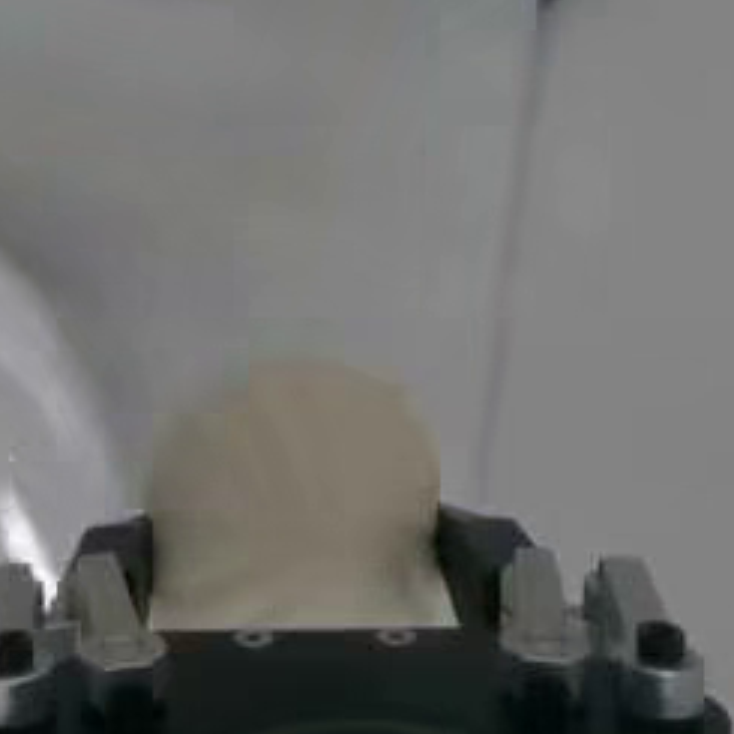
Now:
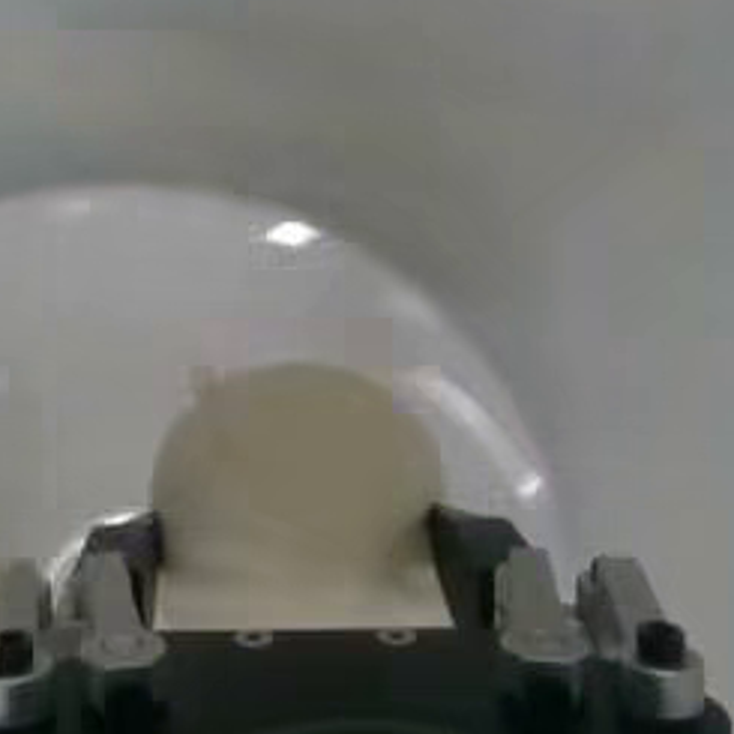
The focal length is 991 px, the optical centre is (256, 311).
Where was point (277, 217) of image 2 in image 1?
out of view
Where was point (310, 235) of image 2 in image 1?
out of view
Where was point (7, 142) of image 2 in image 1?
out of view
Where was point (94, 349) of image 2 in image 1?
out of view
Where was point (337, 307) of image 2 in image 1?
out of view
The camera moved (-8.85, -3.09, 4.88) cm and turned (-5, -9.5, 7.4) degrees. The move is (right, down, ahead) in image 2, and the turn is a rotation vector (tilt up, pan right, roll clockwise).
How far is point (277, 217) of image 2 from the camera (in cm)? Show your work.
Same point in image 1: out of view, so can't triangulate
Depth by eye ≈ 31.9 cm
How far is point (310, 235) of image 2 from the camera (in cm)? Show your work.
Same point in image 1: out of view, so can't triangulate
Depth by eye ≈ 32.3 cm
